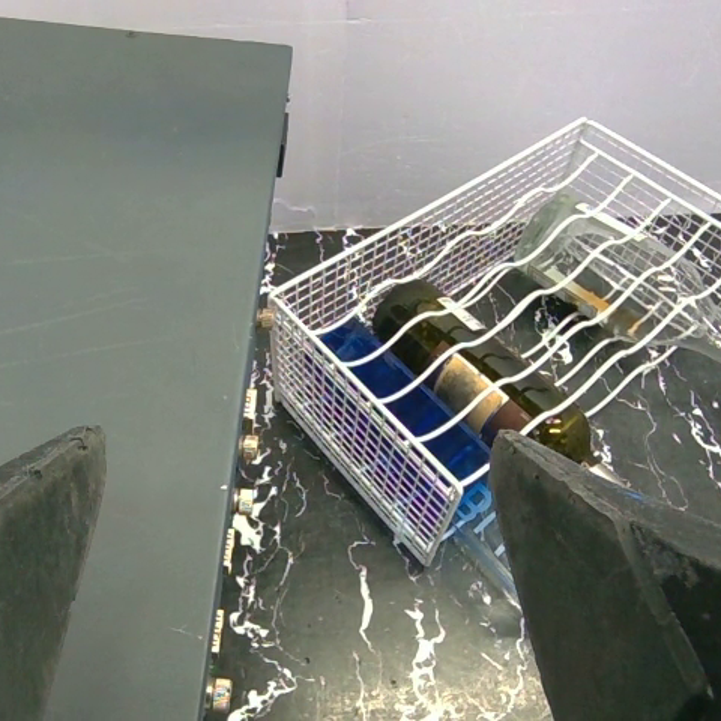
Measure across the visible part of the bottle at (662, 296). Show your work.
Physical span ≈ 9.0 cm
Endpoints: (632, 341), (686, 261)
Span in the image = √((686 - 632)² + (341 - 261)²) = 97 px
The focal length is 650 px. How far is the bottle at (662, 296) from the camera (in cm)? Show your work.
Depth = focal length × physical span / span in the image = 650 × 9.0 / 97 = 60.3 cm
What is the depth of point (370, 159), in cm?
66.9
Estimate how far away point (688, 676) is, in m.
0.07
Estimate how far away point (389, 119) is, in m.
0.64
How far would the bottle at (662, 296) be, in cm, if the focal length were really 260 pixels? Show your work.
Depth = focal length × physical span / span in the image = 260 × 9.0 / 97 = 24.1 cm
